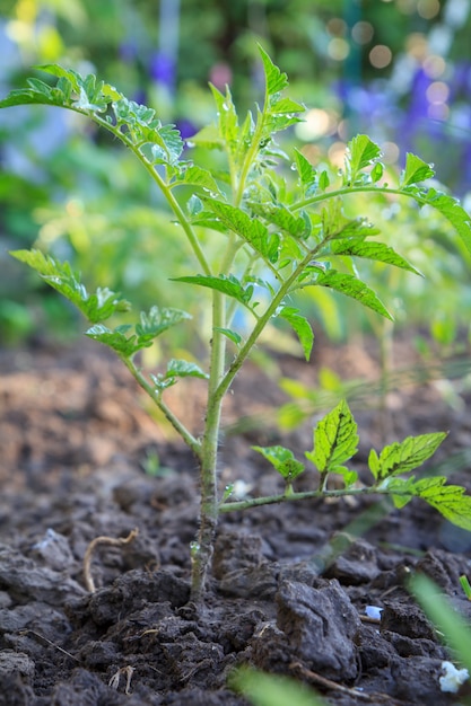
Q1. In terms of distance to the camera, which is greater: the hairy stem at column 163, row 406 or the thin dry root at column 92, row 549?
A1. the thin dry root

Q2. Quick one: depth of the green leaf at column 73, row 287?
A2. 0.547 meters

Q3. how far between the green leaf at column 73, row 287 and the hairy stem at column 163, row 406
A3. 0.065 meters

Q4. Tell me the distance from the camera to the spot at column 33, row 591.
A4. 0.604 meters

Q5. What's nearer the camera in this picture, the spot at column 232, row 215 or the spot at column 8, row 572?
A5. the spot at column 232, row 215

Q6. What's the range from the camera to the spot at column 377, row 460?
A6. 0.539 meters

